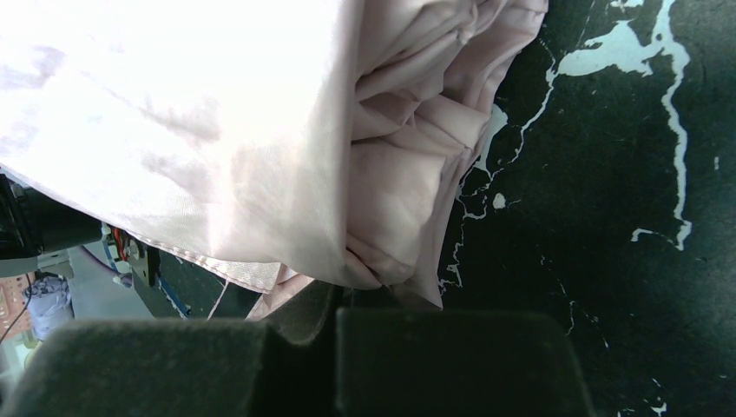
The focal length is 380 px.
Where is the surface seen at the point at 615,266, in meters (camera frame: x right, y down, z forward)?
(0.063, 0.014, 0.095)

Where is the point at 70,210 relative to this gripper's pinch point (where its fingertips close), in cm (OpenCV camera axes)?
(-26.0, -1.9, 18.5)

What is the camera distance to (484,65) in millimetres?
96

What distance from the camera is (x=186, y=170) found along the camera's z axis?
0.333ft

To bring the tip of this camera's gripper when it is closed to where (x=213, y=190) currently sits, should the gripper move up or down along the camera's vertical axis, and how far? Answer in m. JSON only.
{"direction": "up", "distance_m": 0.023}

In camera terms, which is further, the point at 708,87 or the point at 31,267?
the point at 31,267

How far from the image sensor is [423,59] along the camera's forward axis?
8.3 centimetres

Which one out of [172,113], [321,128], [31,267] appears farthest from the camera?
[31,267]

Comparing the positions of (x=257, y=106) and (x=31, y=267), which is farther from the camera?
(x=31, y=267)

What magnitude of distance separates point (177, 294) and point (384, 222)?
0.287 metres

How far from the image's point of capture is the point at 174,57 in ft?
0.289

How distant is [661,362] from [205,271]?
0.858 feet

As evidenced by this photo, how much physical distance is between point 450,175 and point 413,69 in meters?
0.031

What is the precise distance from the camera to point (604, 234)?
0.311 ft

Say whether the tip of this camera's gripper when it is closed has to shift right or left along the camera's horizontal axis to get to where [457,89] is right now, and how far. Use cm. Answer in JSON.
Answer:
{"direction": "right", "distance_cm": 3.2}

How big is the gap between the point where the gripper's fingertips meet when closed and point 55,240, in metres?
0.318

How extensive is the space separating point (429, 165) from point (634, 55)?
5.1cm

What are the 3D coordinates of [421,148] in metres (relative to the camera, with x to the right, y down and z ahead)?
(0.013, -0.016, 0.096)

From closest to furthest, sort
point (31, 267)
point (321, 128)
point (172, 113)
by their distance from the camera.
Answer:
point (321, 128)
point (172, 113)
point (31, 267)

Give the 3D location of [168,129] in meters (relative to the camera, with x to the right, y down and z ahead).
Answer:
(-0.053, -0.022, 0.099)

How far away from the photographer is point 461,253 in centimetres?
12.4

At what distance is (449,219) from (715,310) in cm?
6.8

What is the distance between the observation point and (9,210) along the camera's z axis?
0.293m

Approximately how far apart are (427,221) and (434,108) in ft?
0.096

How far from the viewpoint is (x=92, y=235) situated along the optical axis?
0.349 m

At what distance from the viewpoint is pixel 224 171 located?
9.4 centimetres
